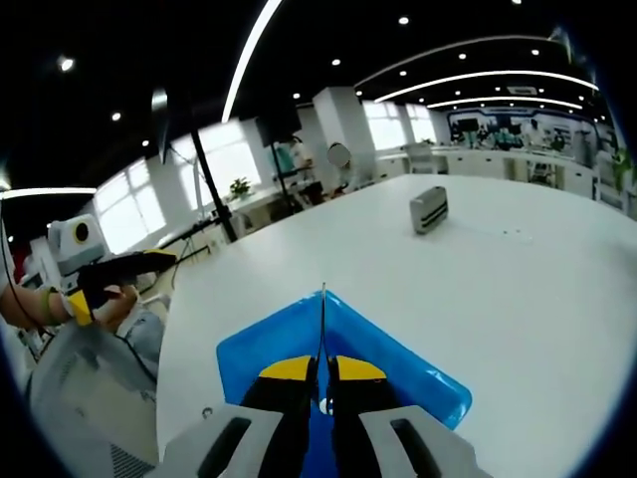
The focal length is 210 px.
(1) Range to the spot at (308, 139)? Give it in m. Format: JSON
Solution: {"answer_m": 4.05}
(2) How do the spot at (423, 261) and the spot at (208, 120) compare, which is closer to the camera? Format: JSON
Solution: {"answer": "spot at (423, 261)"}
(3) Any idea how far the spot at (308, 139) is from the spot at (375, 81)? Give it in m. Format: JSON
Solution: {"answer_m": 2.10}
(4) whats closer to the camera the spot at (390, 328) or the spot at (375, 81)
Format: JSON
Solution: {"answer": "spot at (390, 328)"}
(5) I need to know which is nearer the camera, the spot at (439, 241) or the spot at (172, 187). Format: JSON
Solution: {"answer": "spot at (439, 241)"}
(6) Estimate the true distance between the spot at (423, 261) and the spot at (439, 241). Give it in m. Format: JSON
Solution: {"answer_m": 0.07}
